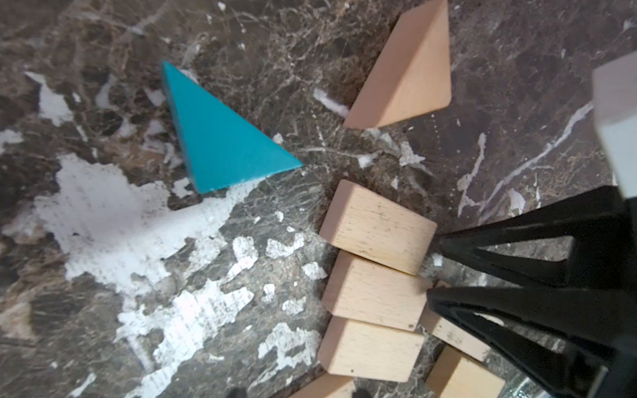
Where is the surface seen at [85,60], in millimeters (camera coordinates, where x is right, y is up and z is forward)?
(-82, 45, 117)

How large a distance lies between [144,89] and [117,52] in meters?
0.01

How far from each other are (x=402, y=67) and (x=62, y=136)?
132 millimetres

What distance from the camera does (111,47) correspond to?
120mm

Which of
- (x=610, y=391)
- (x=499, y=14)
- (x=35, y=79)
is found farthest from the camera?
(x=499, y=14)

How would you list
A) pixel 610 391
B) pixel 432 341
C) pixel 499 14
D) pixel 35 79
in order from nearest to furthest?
pixel 35 79
pixel 610 391
pixel 499 14
pixel 432 341

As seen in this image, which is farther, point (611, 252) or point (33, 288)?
point (611, 252)

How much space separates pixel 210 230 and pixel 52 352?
0.250 feet

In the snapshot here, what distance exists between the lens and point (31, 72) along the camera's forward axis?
0.362 feet

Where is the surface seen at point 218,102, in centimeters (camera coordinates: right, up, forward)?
(-3.3, 2.9, 11.1)

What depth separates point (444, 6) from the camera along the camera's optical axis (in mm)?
145

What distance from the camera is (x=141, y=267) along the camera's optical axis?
0.14m

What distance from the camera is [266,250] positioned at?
16.1 cm

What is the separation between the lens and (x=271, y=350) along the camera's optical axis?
17.4 cm

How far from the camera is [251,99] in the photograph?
14.5cm

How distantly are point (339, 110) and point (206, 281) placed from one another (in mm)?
97

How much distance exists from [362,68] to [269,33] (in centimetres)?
4.7

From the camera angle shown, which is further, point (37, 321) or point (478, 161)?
point (478, 161)

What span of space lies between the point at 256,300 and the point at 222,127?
8.6cm

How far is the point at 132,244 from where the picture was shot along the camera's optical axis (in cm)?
13.4

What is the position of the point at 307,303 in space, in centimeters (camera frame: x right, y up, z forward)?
(-0.6, -5.2, 17.8)

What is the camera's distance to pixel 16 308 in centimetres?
12.0

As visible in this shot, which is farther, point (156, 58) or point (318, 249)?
point (318, 249)
